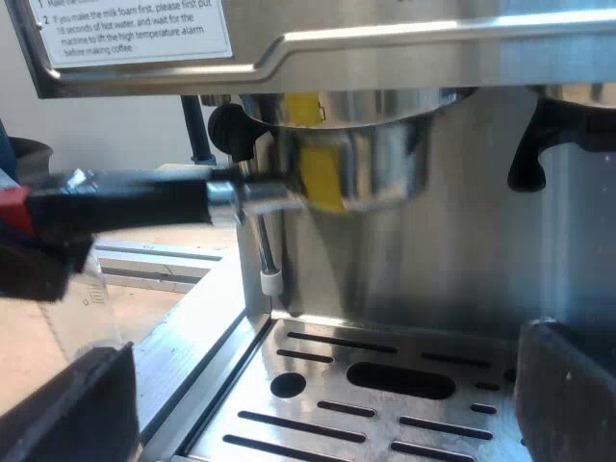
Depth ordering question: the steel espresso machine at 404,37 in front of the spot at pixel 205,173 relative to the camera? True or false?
True.
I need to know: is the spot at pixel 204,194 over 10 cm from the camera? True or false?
True.
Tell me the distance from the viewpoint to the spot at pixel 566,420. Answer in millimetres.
89 mm.
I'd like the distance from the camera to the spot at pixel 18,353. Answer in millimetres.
That's 466 mm.
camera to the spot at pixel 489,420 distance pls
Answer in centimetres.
Around 27.2 cm.
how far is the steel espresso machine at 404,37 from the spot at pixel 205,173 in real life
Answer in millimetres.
About 117 mm.
